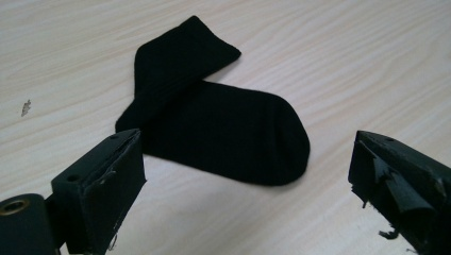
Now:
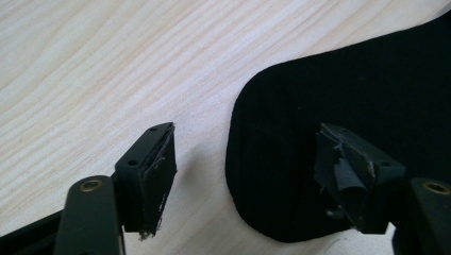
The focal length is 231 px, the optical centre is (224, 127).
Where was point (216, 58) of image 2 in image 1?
[294, 92]
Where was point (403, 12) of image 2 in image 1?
[400, 88]
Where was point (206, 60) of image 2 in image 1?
[289, 92]
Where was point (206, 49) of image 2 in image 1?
[288, 85]
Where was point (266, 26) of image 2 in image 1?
[324, 79]
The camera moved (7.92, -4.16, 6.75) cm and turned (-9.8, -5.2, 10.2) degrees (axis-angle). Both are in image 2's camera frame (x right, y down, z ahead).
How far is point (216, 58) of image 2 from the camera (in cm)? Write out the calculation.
In image 1: (294, 92)
Lens distortion: small
Without the rotation = (294, 92) rotated by (9.8, 5.2, -10.2) degrees = (310, 33)
Shift in x = 310 − 216 = 94 px
Pixels from centre = 310 − 224 = 86 px
Depth = (focal length × move right − pixels from centre × move ahead) / shift = (231 × 7.92 − 86 × 6.75) / 94 = (1829.52 − 580.5) / 94 = 1249.02 / 94 = 13.3 cm
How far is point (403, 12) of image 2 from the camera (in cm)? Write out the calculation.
In image 1: (400, 88)
Lens distortion: small
Without the rotation = (400, 88) rotated by (9.8, 5.2, -10.2) degrees = (433, 3)
Shift in x = 433 − 403 = 30 px
Pixels from centre = 433 − 224 = 209 px
Depth = (focal length × move right − pixels from centre × move ahead) / shift = (231 × 7.92 − 209 × 6.75) / 30 = (1829.52 − 1410.75) / 30 = 418.77 / 30 = 14.0 cm
